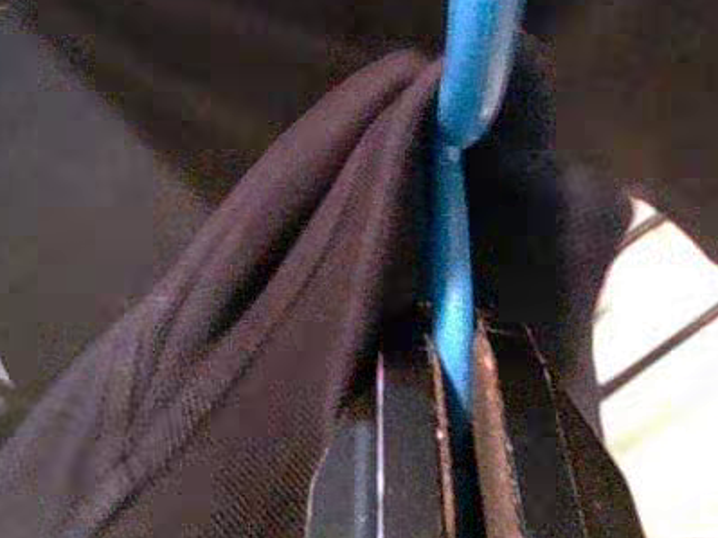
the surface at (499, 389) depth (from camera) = 3.2 in.
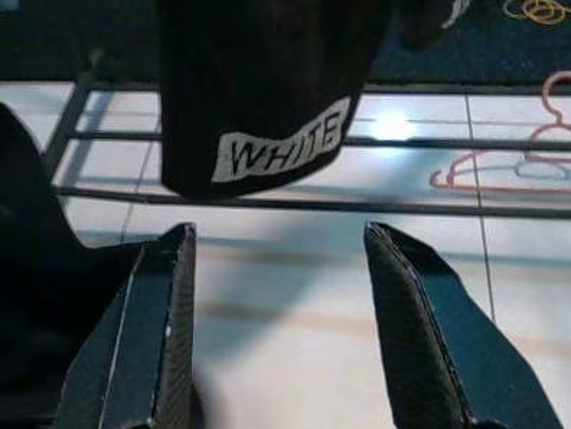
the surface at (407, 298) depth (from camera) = 3.6 in.
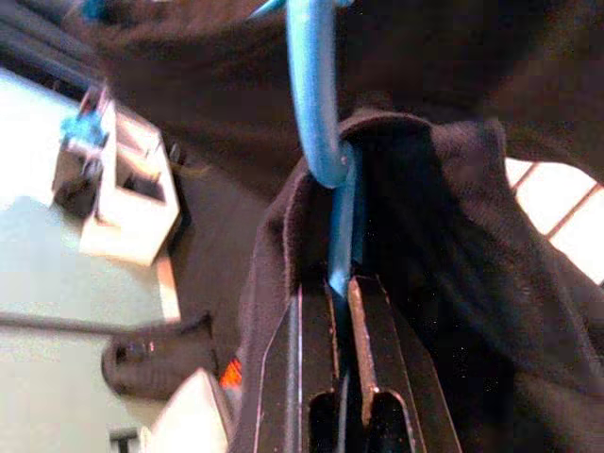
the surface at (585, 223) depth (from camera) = 29.9 in.
